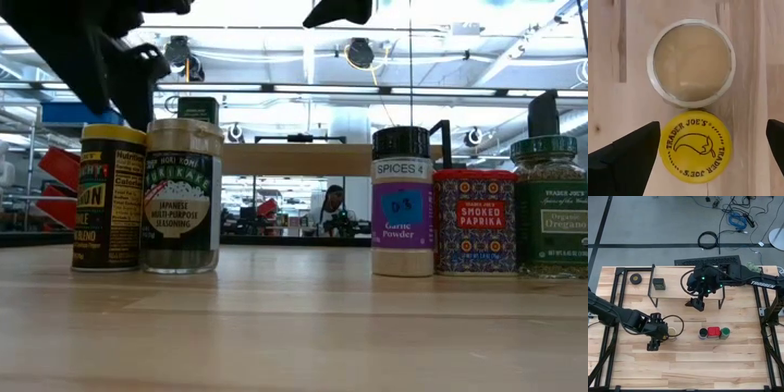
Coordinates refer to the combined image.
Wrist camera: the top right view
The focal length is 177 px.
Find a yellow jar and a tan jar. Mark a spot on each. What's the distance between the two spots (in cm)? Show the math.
Yellow jar: at (695, 145), depth ≈ 11.2 cm
Tan jar: at (692, 61), depth ≈ 11.5 cm
Offset across the image ≈ 5.4 cm
Depth offset = 11.5 - 11.2 = 0.3 cm
Distance = √(offset across the image² + depth offset²) = √(5.4² + 0.3²) = 5.4 cm
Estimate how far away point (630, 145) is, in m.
0.073
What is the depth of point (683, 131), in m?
0.113
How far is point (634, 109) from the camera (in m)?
0.224
